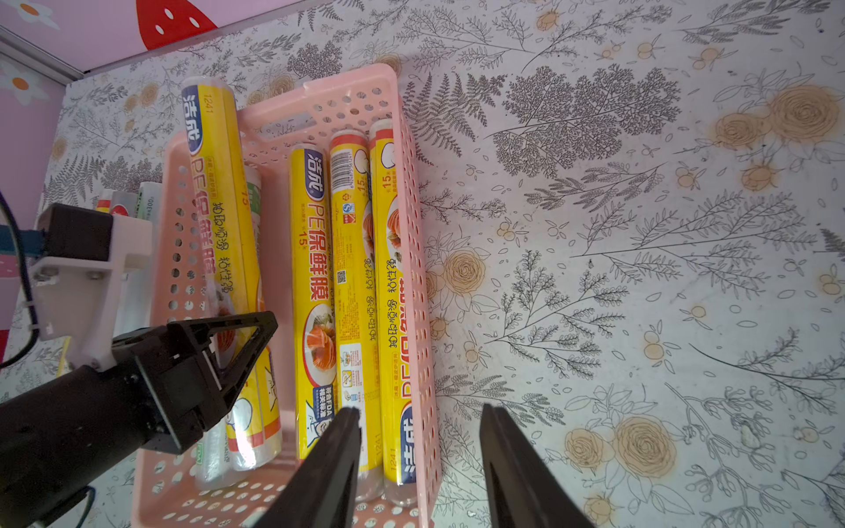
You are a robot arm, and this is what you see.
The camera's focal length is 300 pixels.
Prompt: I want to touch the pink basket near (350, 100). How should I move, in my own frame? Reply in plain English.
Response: About 6.1 cm to the left, 8.9 cm up and 22.7 cm forward.

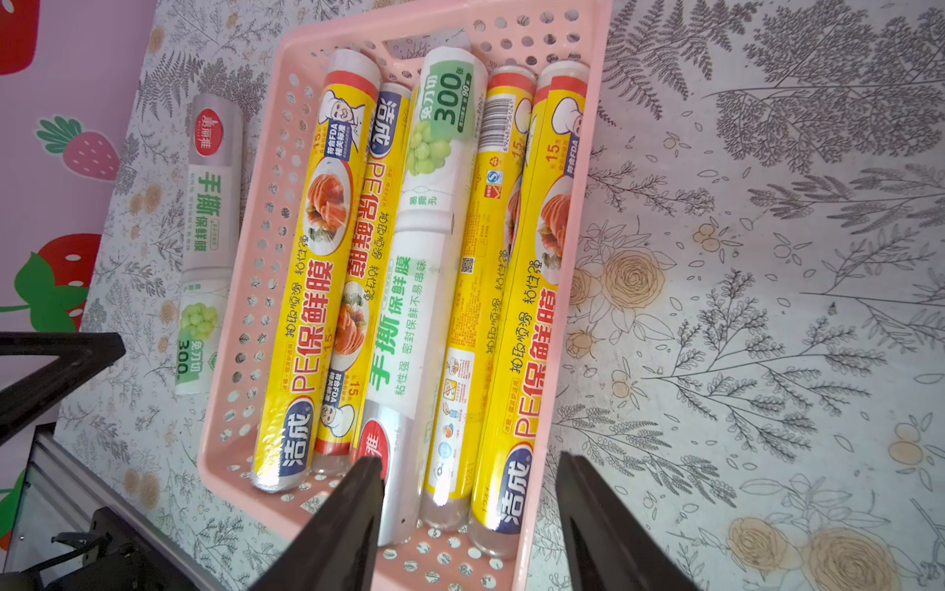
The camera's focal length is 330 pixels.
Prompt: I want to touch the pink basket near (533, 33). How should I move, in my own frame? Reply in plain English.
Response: About 4.2 cm to the right, 13.1 cm up and 20.2 cm forward.

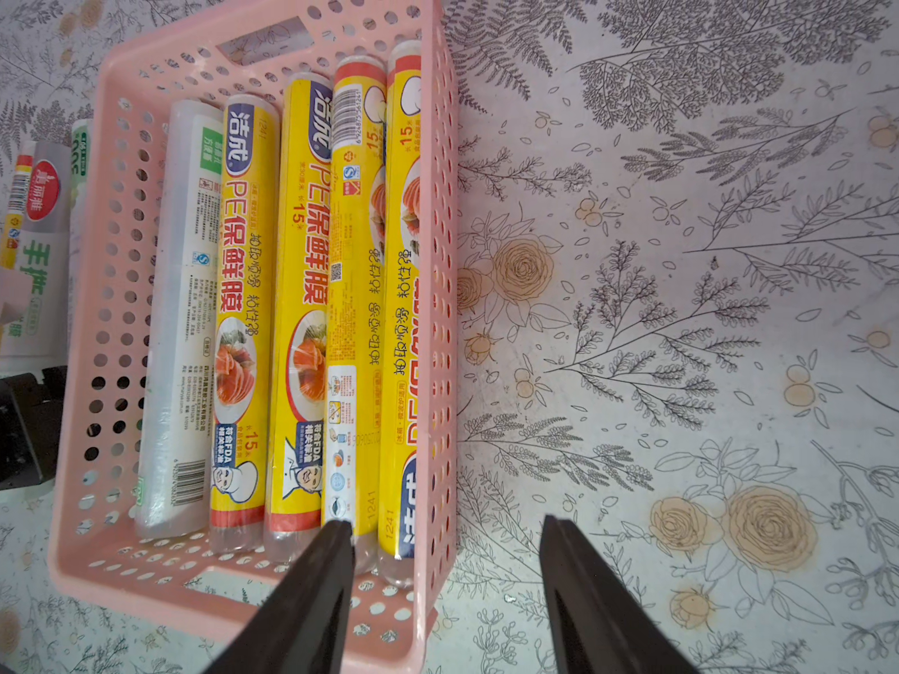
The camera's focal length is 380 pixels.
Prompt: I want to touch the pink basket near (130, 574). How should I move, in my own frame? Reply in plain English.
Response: About 19.4 cm to the left, 14.2 cm down and 8.2 cm forward.

